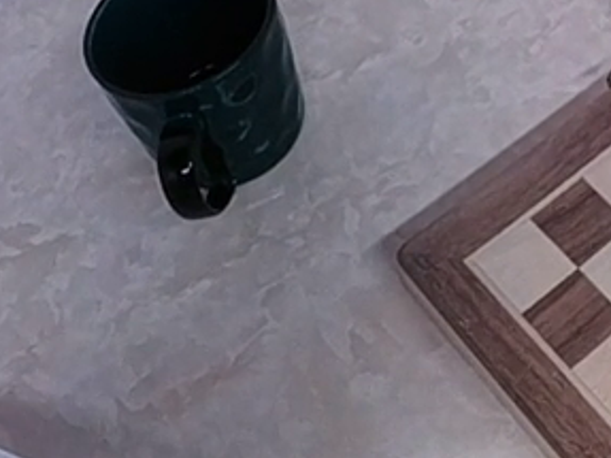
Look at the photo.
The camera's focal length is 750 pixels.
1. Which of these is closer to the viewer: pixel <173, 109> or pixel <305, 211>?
Pixel <173, 109>.
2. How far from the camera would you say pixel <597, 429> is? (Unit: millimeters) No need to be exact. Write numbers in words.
Two hundred fifty-nine millimetres.
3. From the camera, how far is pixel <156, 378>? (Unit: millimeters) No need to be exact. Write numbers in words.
Three hundred thirty-three millimetres.
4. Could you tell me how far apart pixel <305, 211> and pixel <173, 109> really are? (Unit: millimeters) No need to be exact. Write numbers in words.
Eighty-seven millimetres.
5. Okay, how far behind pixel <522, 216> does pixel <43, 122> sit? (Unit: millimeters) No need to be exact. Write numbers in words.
One hundred twelve millimetres.
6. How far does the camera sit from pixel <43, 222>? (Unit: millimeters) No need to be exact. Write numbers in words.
Three hundred eighty-five millimetres.
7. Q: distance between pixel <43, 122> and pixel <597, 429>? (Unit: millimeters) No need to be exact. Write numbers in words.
Three hundred thirty-three millimetres.
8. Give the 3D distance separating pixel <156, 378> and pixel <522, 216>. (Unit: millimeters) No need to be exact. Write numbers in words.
One hundred seventy-five millimetres.
